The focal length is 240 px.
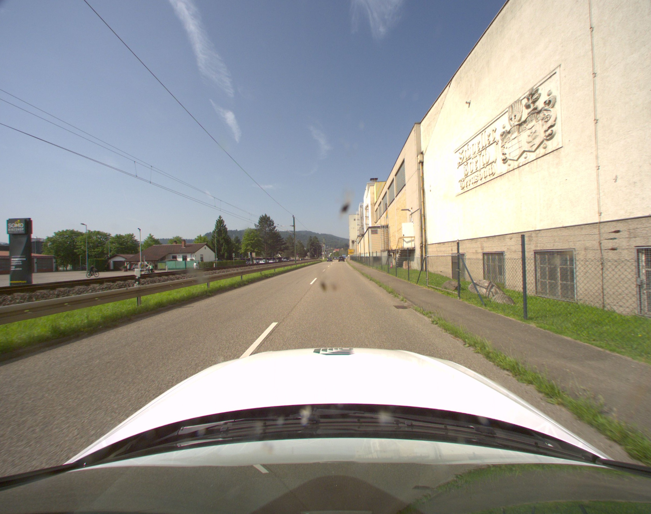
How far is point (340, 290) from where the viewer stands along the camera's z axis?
11400 mm

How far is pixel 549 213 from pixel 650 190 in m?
2.51

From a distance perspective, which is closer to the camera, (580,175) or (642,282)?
(642,282)

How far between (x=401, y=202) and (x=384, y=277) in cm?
1026

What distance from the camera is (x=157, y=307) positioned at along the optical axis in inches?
285

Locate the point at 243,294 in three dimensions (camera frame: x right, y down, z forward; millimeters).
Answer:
(-3832, 1672, 10745)

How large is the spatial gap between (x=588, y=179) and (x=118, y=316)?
42.9 ft

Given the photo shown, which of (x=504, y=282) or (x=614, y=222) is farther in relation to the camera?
(x=504, y=282)

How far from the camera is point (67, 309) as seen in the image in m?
5.27

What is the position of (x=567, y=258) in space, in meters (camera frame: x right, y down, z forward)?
(7.40, 0.10, 7.59)

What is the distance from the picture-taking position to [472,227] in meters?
12.4

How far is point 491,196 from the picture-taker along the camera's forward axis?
10.9 m

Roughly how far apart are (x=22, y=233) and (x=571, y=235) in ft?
118

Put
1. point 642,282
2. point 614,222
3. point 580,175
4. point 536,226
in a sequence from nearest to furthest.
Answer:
point 642,282
point 614,222
point 580,175
point 536,226

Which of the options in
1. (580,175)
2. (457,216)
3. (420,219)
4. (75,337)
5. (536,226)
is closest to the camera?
(75,337)

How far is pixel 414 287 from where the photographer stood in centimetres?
1092

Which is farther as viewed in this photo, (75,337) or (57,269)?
(57,269)

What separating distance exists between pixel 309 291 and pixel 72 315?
290 inches

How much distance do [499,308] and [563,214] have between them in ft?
13.8

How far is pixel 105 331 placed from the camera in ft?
17.6

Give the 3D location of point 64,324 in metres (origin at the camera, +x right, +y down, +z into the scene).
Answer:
(-5.53, 1.42, 5.06)

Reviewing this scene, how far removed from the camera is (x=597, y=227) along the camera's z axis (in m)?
6.68

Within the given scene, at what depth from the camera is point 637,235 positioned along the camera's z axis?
5864mm
